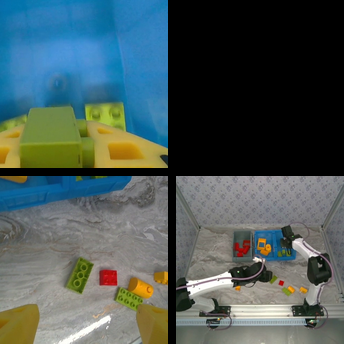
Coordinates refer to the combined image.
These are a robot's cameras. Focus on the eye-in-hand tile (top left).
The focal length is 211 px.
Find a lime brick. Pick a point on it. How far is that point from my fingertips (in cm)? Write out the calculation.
Where the fingertips would meet: pixel (57, 133), depth ≈ 9.3 cm
Lime brick: pixel (49, 139), depth ≈ 6.3 cm
Forward = object depth - fingertip depth = 6.3 - 9.3 = -3.0 cm
Right of the fingertips ≈ -0.3 cm
Down from the fingertips ≈ -1.0 cm
Total distance = √(forward² + right² + down²) = √((-3.0)² + (-0.3)² + (-1.0)²) = 3.2 cm
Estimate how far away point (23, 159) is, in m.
0.06
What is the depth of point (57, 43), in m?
0.20
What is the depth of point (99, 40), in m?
0.20
